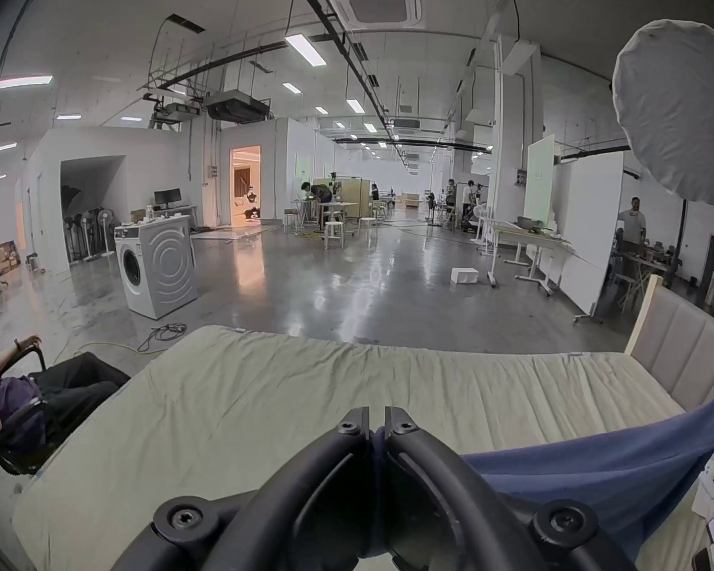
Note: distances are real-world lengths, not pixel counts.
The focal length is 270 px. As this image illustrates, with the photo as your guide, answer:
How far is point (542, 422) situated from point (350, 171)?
743.6 centimetres

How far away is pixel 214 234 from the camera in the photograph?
5.904 m

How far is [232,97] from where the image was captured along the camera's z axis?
4726 millimetres

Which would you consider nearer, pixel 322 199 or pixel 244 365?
pixel 244 365

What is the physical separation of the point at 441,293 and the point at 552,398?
7.176 feet

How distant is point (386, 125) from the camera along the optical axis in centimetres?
657.2

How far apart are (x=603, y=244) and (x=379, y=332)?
2381 mm

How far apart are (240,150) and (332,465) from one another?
7.984 metres

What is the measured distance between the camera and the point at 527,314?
7.385 ft

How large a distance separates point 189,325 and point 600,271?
3.817 meters

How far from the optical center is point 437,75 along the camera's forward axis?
17.779 feet

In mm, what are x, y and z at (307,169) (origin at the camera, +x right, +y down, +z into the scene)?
(-1420, -3231, 6989)

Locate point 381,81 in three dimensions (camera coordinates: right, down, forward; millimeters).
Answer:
(560, -5586, 5935)

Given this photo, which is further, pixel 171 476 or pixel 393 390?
pixel 393 390

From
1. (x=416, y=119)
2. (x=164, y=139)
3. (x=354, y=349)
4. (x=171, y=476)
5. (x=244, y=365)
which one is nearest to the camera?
(x=171, y=476)

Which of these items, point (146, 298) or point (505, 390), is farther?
point (146, 298)

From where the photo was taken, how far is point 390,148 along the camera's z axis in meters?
6.586

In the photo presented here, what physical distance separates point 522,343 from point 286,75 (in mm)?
7638

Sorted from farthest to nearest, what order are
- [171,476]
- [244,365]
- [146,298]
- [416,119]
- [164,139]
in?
[416,119] > [164,139] > [146,298] > [244,365] > [171,476]

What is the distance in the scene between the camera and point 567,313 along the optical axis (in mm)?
2253

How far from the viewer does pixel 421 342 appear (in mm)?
1852

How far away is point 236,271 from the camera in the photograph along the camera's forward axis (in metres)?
3.347

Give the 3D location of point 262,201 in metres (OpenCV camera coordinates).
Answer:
(-2.520, -2.223, 6.646)
